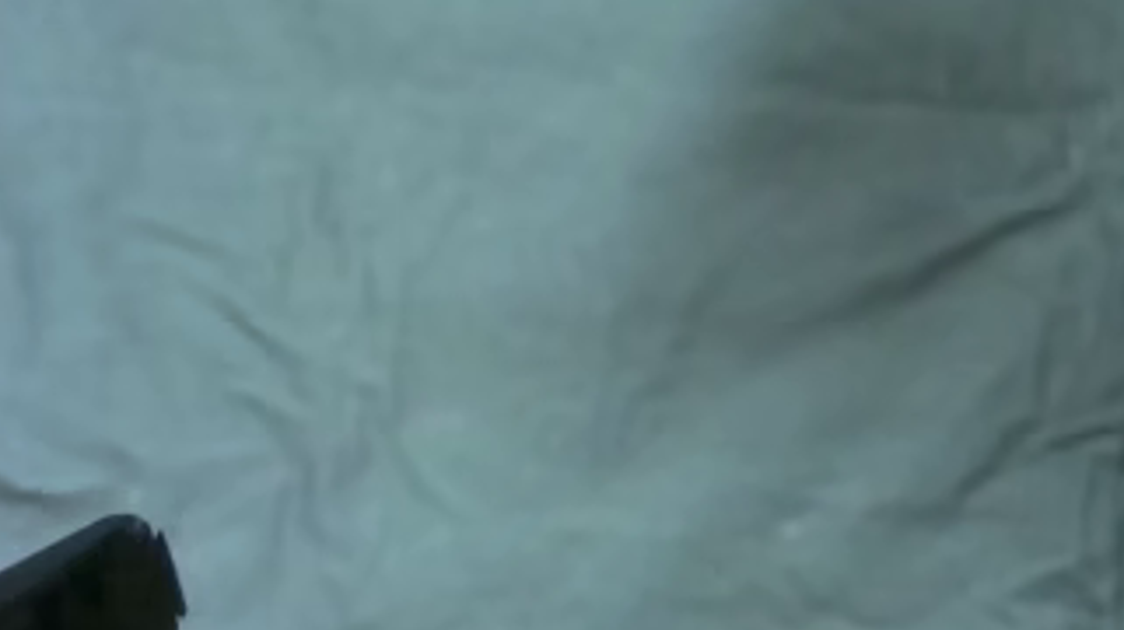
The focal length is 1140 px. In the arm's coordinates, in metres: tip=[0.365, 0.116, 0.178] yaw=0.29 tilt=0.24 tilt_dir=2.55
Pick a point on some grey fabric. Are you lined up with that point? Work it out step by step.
Grey fabric: at (554, 145)
Where the gripper would land: (828, 121)
Offset right in the picture ≈ -0.068 m
Offset up in the picture ≈ -0.009 m
Picture right, in the arm's axes = (cos(yaw), sin(yaw)) = (cos(0.29), sin(0.29)) = (0.958, 0.286)
Picture up, in the arm's axes = (-sin(yaw), cos(yaw)) = (-0.286, 0.958)
Move = offset right * picture right + offset up * picture up = -0.068 * (0.958, 0.286) + (-0.009) * (-0.286, 0.958) = (-0.063, -0.028) m
Target = tip + move = (0.365, 0.116) + (-0.063, -0.028) = (0.302, 0.088) m
Distance to move = sqrt((-0.063)^2 + (-0.028)^2) = 0.069 m
Lined up (within 0.02 m)? 0.069 >= 0.02, so no
